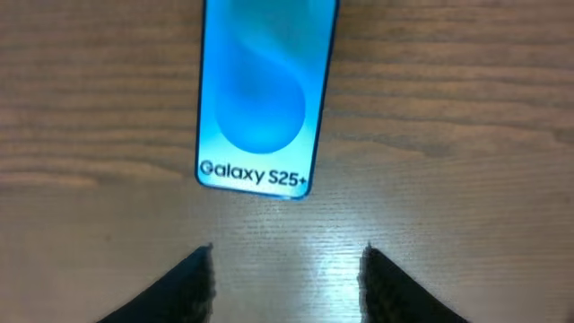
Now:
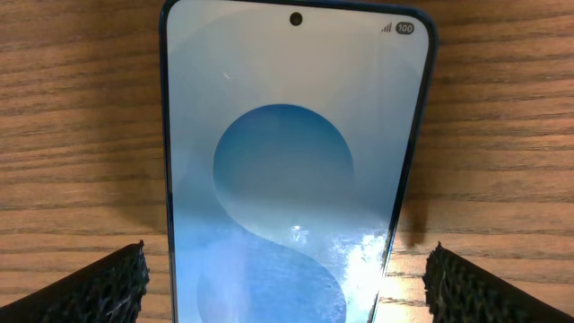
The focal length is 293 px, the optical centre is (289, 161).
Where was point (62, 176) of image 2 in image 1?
[136, 22]
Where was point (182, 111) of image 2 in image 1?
out of view
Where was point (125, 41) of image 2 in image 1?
out of view
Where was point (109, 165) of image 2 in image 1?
[167, 15]
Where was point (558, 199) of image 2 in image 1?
[425, 40]
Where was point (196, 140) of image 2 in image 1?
out of view
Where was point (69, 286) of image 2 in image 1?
on the gripper
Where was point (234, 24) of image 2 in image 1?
out of view
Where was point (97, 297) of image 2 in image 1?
on the gripper
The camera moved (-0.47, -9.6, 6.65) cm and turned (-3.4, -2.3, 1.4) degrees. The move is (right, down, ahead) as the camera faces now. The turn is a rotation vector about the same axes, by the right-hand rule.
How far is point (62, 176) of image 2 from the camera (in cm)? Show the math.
Same point in image 1: (136, 22)
Lens distortion: small
Without the rotation = (136, 22) rotated by (3.4, 2.3, -1.4) degrees = (143, 7)
Shift in y = 7 - 176 = -169 px
Pixels from centre = 7 - 161 = -154 px
Depth = (focal length * move down - pixels from centre * move ahead) / shift = (293 * (-9.6) - (-154) * 6.65) / (-169) = (-2812.8 - (-1024.1)) / (-169) = -1788.7 / (-169) = 10.6 cm
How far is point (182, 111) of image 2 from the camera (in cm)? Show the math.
Same point in image 1: out of view, so can't triangulate
Depth ≈ 8.6 cm
